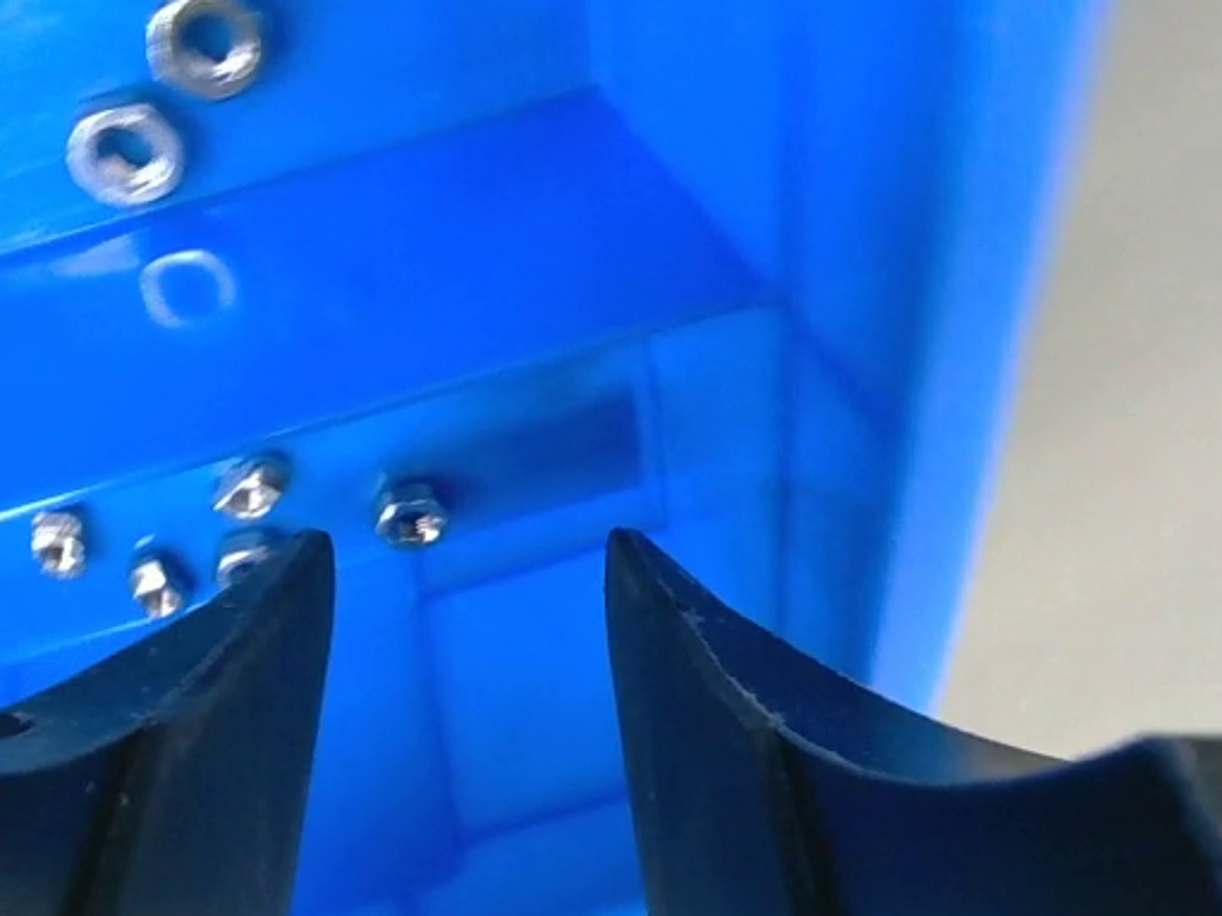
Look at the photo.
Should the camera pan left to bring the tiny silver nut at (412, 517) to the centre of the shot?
yes
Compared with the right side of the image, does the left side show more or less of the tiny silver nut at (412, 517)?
more
